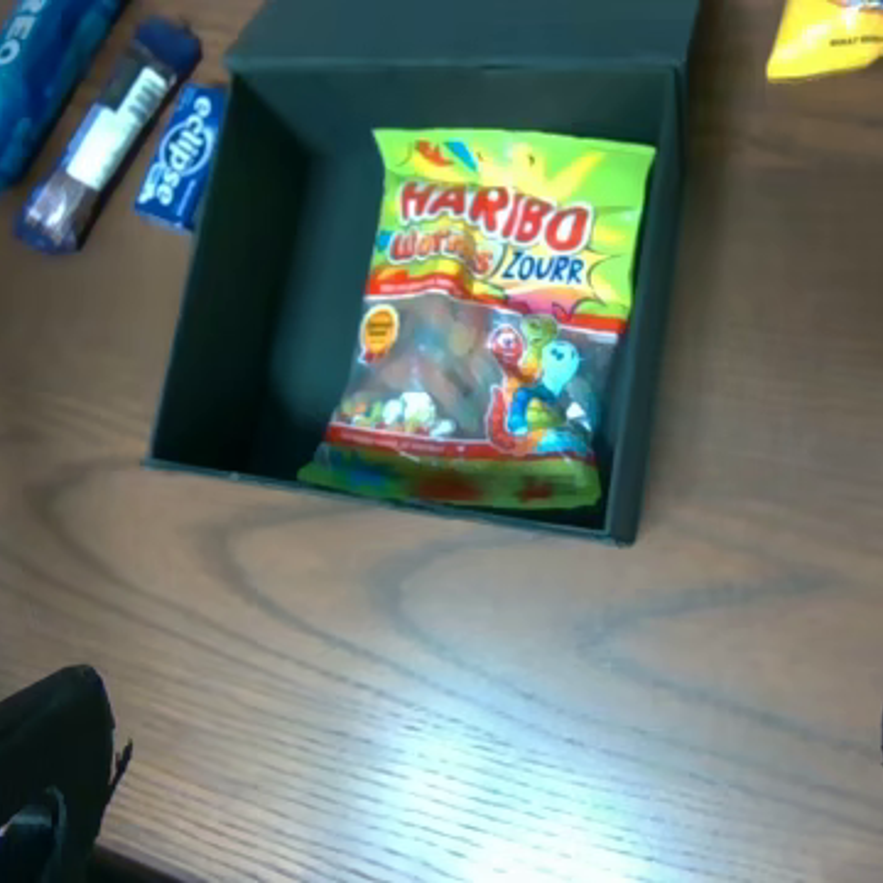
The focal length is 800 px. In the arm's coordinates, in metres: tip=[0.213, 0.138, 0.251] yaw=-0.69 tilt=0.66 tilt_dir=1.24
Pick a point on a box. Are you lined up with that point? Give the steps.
Box: pixel (545, 64)
Spot straight below the gripper: (648, 624)
Gap right in the image ≈ -0.027 m
Gap up in the image ≈ 0.216 m
Image right, in the arm's axes = (cos(yaw), sin(yaw)) = (cos(-0.69), sin(-0.69)) = (0.771, -0.637)
Image up, in the arm's axes = (-sin(yaw), cos(yaw)) = (0.637, 0.771)
Move = gap right × image right + gap up × image up = -0.027 × (0.771, -0.637) + 0.216 × (0.637, 0.771) = (0.117, 0.184) m
Target = tip + move = (0.213, 0.138) + (0.117, 0.184) = (0.330, 0.322) m
Length of the move = √(0.117² + 0.184²) = 0.218 m
Lined up (within 0.02 m)? 0.218 ≥ 0.02, so no
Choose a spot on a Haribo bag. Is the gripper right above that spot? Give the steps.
Haribo bag: pixel (501, 280)
Spot straight below the gripper: (648, 624)
Gap right in the image ≈ -0.061 m
Gap up in the image ≈ 0.154 m
Image right, in the arm's axes = (cos(yaw), sin(yaw)) = (cos(-0.69), sin(-0.69)) = (0.771, -0.637)
Image up, in the arm's axes = (-sin(yaw), cos(yaw)) = (0.637, 0.771)
Move = gap right × image right + gap up × image up = -0.061 × (0.771, -0.637) + 0.154 × (0.637, 0.771) = (0.051, 0.158) m
Target = tip + move = (0.213, 0.138) + (0.051, 0.158) = (0.264, 0.296) m
Length of the move = √(0.051² + 0.158²) = 0.166 m
Lined up (within 0.02 m)? 0.166 ≥ 0.02, so no
